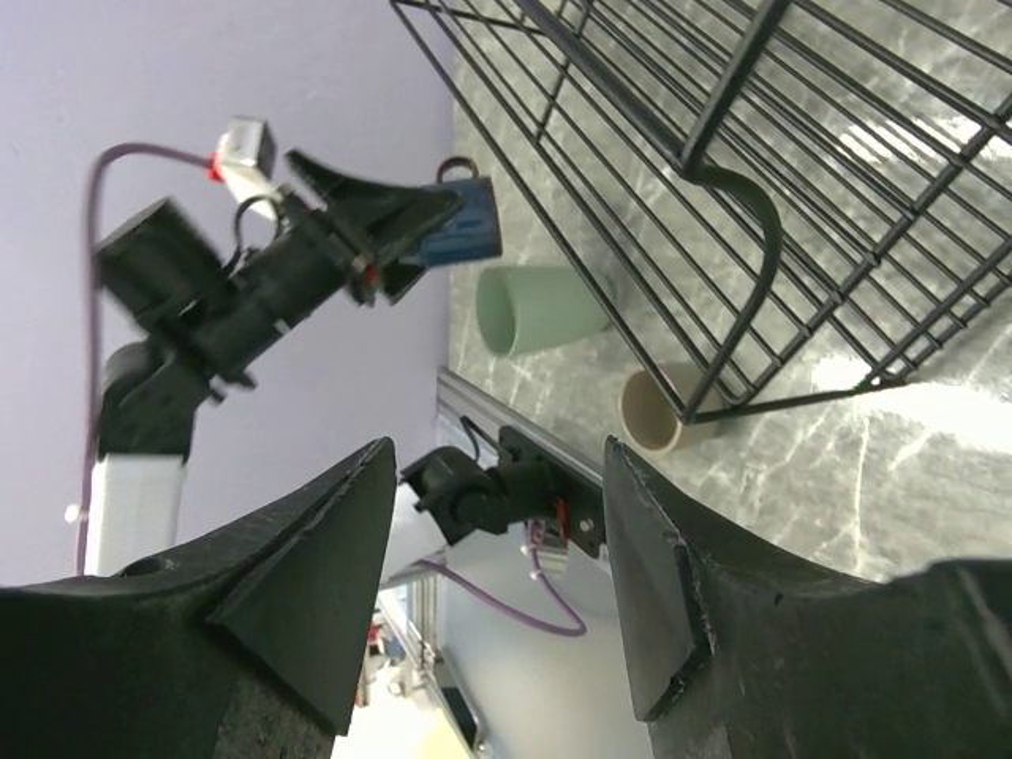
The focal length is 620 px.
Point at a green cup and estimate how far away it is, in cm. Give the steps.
Location: (536, 309)
Endpoints: (531, 267), (550, 348)
Size in the image = √((550 - 531)² + (348 - 267)²) = 83 px
Actual size ≈ 7.2 cm
Distance from the camera = focal length · actual size / size in the image = 620 · 7.2 / 83 = 53.8 cm
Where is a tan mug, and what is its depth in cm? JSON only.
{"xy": [653, 411], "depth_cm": 47.4}
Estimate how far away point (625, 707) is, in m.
0.59
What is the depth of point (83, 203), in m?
0.63
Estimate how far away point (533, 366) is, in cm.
67.6
